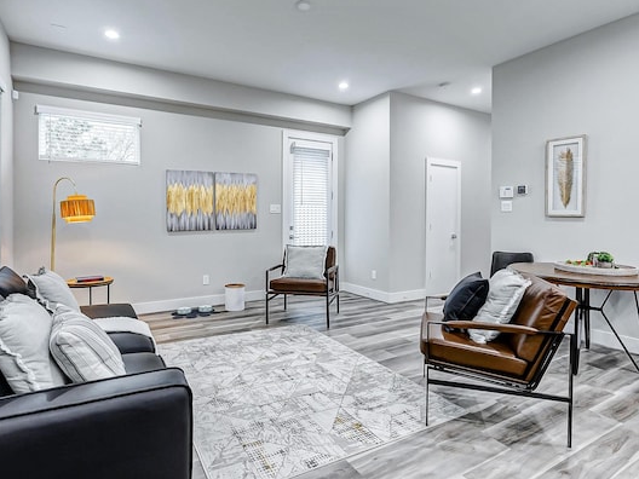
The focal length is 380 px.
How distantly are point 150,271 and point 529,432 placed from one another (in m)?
4.12

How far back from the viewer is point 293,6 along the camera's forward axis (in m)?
3.14

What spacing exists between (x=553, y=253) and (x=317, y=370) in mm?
2701

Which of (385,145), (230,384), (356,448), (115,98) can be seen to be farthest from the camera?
(385,145)

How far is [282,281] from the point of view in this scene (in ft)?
14.1

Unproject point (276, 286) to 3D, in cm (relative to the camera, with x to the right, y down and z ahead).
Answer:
(-49, 53, 429)

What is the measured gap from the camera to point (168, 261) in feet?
15.5

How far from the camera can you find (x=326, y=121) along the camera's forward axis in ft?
18.6

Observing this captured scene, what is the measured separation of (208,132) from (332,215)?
222cm

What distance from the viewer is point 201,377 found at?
9.14 ft

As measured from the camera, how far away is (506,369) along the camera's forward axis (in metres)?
2.04

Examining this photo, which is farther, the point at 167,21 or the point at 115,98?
the point at 115,98

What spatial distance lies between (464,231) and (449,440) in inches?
179

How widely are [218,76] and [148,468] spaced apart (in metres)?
4.48

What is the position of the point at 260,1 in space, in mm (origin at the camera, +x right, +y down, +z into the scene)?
(-480, -1937, 3058)

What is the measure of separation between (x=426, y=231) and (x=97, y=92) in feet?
15.1

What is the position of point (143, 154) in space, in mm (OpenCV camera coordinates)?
(-2132, -1033, 4524)

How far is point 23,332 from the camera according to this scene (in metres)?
1.27

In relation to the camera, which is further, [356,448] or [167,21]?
[167,21]

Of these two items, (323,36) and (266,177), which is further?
(266,177)

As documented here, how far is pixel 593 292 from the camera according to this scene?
3.68 meters

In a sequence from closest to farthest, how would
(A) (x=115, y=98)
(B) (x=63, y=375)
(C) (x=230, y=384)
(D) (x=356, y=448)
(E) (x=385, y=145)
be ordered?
1. (B) (x=63, y=375)
2. (D) (x=356, y=448)
3. (C) (x=230, y=384)
4. (A) (x=115, y=98)
5. (E) (x=385, y=145)

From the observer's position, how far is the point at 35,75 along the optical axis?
3.76 metres
